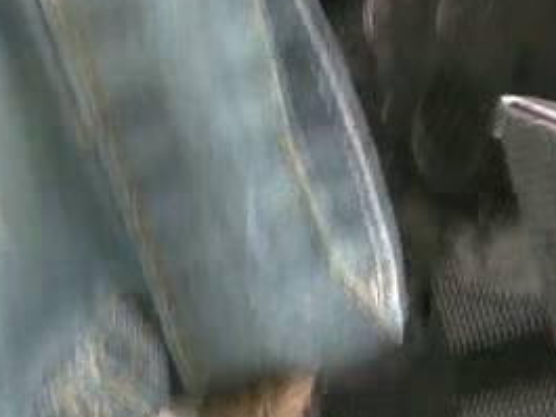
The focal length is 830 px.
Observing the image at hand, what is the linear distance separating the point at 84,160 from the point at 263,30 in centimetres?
5.7

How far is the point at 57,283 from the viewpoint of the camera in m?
0.217

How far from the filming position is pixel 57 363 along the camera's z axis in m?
0.215

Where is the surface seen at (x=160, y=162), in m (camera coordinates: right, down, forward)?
(-0.030, -0.012, 0.207)

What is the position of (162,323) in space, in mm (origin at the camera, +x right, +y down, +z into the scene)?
(-32, 31, 227)

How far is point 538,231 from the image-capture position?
0.099 m

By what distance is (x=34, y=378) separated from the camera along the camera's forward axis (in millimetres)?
211

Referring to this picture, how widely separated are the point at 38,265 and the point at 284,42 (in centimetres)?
8.6

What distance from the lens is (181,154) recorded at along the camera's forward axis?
206 millimetres

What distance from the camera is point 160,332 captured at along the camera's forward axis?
8.96 inches

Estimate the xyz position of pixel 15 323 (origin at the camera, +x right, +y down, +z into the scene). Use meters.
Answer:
(-0.067, 0.029, 0.210)

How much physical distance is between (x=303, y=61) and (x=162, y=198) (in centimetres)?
5.0

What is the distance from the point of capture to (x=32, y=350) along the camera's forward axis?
8.34 inches

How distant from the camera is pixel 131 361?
22.1cm

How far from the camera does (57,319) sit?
0.712ft
